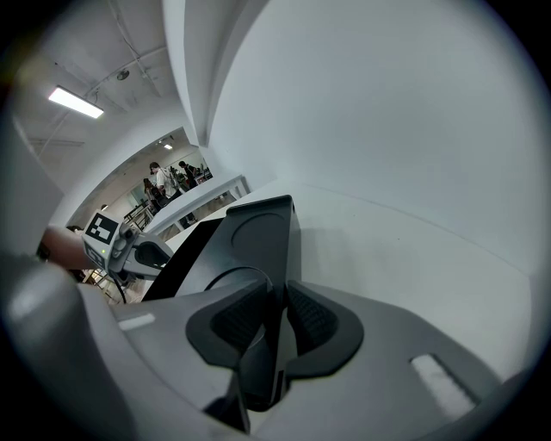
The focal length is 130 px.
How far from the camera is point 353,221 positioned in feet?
0.74

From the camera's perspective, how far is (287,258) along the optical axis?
0.13 m

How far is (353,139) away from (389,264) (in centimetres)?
22.7

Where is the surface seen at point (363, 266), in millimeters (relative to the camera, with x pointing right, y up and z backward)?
(119, -66, -154)

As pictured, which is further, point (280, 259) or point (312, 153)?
point (312, 153)

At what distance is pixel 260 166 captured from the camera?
65.9 cm

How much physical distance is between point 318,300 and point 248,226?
13.8 cm

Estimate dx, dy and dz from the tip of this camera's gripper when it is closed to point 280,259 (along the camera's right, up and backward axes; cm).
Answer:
(1.0, 1.1, -2.4)

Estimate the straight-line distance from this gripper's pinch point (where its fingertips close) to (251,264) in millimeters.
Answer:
36

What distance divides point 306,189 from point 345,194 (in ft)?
0.42

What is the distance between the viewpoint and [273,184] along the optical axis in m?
0.52

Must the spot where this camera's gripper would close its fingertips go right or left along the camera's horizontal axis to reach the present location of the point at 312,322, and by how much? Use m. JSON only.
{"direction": "right", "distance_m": 0.031}

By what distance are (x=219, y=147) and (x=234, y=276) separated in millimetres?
1591

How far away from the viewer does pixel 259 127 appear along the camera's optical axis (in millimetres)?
456

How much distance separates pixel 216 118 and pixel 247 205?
1143 millimetres

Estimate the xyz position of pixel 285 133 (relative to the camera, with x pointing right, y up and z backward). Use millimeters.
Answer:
(26, 266, -364)

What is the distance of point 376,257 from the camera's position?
0.16 meters

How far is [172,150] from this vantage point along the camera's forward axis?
3.14 m

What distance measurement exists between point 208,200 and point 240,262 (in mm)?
937

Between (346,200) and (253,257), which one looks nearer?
(253,257)

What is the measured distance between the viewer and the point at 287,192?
0.42 m

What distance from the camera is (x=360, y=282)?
0.14 m

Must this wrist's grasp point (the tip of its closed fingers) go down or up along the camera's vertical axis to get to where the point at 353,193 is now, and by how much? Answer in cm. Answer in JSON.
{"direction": "up", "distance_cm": 11.4}

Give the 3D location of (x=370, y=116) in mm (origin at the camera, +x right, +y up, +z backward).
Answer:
(155, 170, -154)

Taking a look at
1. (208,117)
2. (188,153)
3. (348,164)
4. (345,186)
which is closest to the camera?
(348,164)

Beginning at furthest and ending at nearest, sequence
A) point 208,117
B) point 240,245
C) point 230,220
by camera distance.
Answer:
point 208,117 → point 230,220 → point 240,245

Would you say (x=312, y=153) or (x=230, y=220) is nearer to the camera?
(x=230, y=220)
